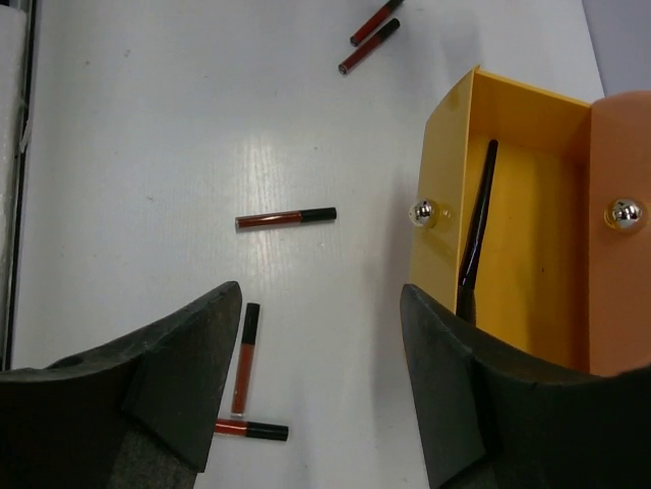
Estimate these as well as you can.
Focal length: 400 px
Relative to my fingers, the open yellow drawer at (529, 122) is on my right.
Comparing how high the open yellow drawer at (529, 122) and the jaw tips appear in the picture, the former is higher.
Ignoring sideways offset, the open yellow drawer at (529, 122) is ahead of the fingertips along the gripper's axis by 0.22 meters.
